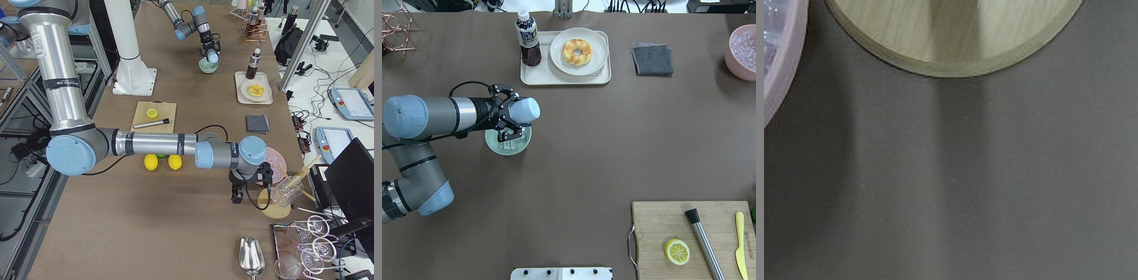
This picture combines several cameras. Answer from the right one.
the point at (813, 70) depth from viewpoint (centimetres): 35
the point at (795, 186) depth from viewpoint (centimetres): 35
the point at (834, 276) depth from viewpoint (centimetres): 34
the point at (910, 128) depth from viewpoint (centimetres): 35
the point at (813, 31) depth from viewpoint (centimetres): 36
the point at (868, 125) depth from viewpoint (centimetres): 35
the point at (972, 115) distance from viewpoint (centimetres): 35
